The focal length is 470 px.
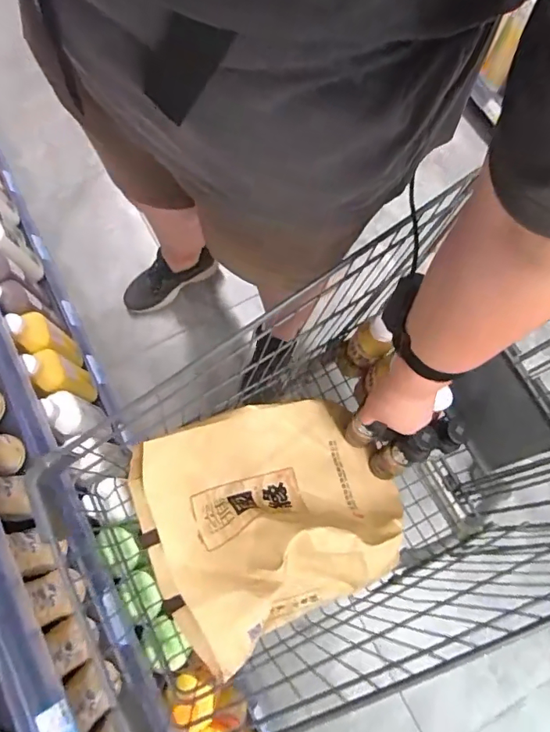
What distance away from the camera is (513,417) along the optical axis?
0.69 metres

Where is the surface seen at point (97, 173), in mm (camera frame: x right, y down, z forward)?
(-559, -605, 1471)

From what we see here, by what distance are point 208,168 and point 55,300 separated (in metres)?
0.94

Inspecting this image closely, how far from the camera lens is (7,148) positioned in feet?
5.02

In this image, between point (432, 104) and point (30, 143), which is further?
point (30, 143)

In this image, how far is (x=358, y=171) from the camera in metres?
0.38

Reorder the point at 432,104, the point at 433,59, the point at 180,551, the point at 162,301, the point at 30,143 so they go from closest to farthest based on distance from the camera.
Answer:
the point at 433,59 < the point at 432,104 < the point at 180,551 < the point at 162,301 < the point at 30,143

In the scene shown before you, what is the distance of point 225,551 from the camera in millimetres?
663

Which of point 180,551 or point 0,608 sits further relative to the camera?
point 180,551

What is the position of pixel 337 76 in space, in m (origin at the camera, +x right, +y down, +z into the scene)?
(0.041, -0.189, 0.305)

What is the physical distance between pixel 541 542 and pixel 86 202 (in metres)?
1.47

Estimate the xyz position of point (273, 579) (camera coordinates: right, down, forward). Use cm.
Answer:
(-0.3, 28.8, 63.2)

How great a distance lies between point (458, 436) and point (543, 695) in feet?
2.61

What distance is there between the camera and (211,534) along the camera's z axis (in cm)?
67.7

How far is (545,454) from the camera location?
2.091ft

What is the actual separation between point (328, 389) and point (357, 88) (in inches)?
23.17

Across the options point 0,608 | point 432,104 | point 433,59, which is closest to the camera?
point 433,59

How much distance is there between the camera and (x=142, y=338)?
4.313 feet

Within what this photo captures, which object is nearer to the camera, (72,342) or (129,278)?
(72,342)

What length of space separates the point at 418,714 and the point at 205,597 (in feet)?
2.45

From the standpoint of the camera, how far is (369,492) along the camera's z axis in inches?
30.42

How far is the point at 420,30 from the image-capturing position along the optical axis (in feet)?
0.92

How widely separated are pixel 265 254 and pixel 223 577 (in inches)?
17.24
